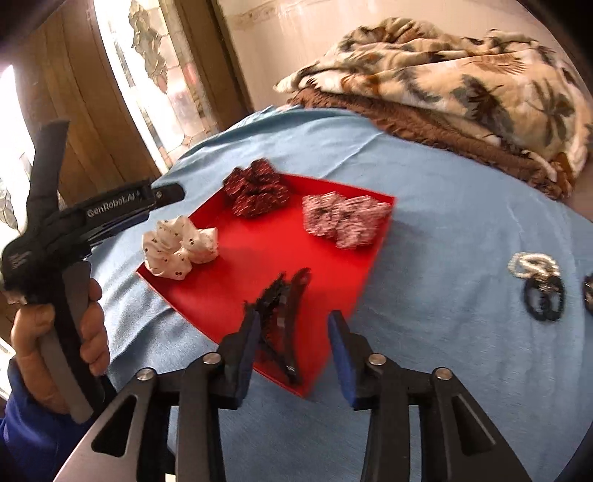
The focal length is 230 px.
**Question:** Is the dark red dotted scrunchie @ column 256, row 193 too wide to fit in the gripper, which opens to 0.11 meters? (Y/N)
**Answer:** N

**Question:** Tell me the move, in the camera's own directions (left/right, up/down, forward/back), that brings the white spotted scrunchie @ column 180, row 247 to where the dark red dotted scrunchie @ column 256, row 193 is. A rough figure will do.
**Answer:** 0.08 meters to the right / 0.08 meters up / 0.06 meters forward

